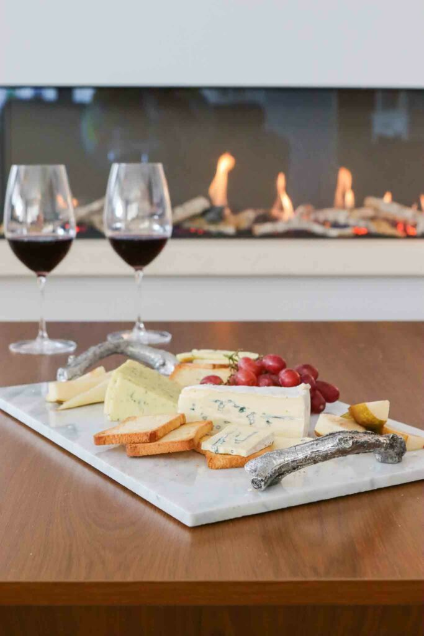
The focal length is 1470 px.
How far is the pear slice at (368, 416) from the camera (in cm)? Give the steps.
Endpoints: (348, 411), (389, 411)
Actual size ≈ 3.3 cm
Apparent size = 389 - 348 = 41 px
Depth = focal length · actual size / apparent size = 1470 · 3.3 / 41 = 118.3 cm
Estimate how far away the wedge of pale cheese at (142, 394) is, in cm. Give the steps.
Endpoints: (106, 390), (180, 390)
Actual size ≈ 6.1 cm
Apparent size = 180 - 106 = 74 px
Depth = focal length · actual size / apparent size = 1470 · 6.1 / 74 = 121.2 cm
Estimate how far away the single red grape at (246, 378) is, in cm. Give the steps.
Endpoints: (233, 377), (256, 377)
Actual size ≈ 2.0 cm
Apparent size = 256 - 233 = 23 px
Depth = focal length · actual size / apparent size = 1470 · 2.0 / 23 = 127.8 cm
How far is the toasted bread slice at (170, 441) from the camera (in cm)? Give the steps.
Endpoints: (125, 448), (211, 432)
Actual size ≈ 6.6 cm
Apparent size = √((211 - 125)² + (448 - 432)²) = 87 px
Depth = focal length · actual size / apparent size = 1470 · 6.6 / 87 = 111.5 cm
